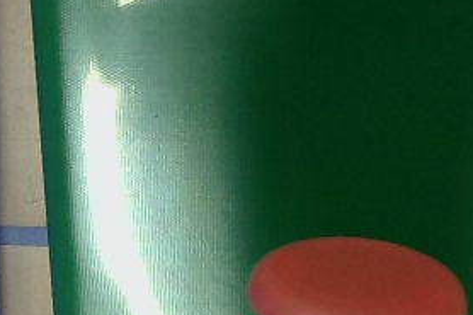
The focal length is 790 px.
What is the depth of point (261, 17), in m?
0.272
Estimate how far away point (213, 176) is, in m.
0.288
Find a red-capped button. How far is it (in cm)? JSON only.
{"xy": [347, 298], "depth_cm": 14.8}
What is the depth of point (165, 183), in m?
0.289
